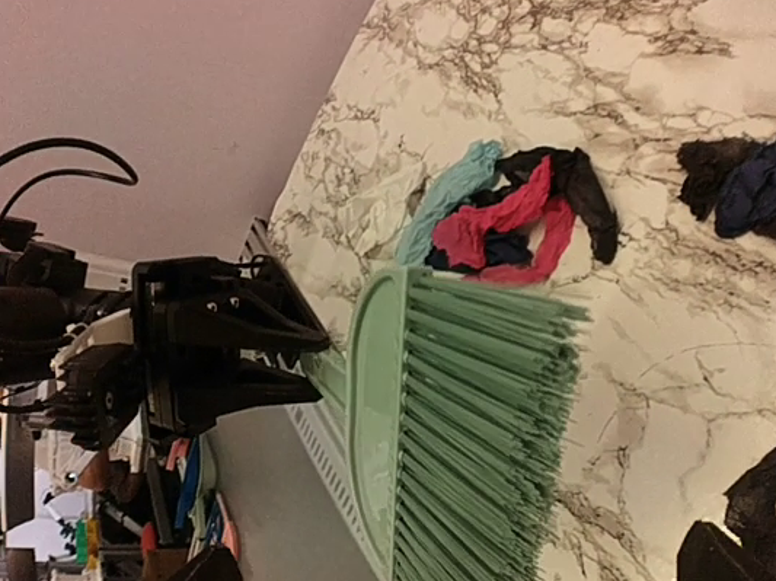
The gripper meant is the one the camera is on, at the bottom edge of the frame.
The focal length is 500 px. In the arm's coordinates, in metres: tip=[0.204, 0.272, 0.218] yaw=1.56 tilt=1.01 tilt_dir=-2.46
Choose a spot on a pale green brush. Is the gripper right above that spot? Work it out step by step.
Pale green brush: pixel (456, 393)
Where the gripper would land: (528, 556)
Offset right in the picture ≈ -0.019 m
Offset up in the picture ≈ 0.043 m
Picture right, in the arm's axes = (cos(yaw), sin(yaw)) = (cos(1.56), sin(1.56)) = (0.011, 1.000)
Picture up, in the arm's axes = (-sin(yaw), cos(yaw)) = (-1.000, 0.011)
Move = offset right × picture right + offset up × picture up = -0.019 × (0.011, 1.000) + 0.043 × (-1.000, 0.011) = (-0.043, -0.019) m
Target = tip + move = (0.204, 0.272) + (-0.043, -0.019) = (0.161, 0.253) m
Distance to move = √((-0.043)² + (-0.019)²) = 0.047 m
Lined up (within 0.02 m)? 0.047 ≥ 0.02, so no
